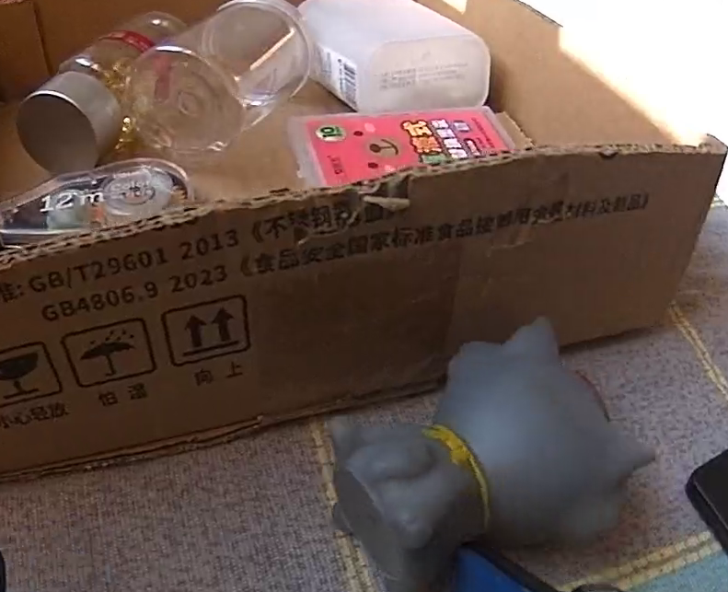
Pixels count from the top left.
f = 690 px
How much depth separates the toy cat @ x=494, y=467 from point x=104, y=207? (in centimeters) Just about 7.8 centimeters.
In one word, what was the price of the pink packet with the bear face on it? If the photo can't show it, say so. Unknown
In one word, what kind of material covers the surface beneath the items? Fabric
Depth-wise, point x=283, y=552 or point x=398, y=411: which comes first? Closer: point x=283, y=552
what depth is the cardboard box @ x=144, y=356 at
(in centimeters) About 16.1 centimeters.
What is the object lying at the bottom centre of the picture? It is a grey figurine with pointed ears and a yellow band around its neck.
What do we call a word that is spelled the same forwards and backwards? A word that reads the same in both directions is called a palindrome.
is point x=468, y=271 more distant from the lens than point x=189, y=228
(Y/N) Y
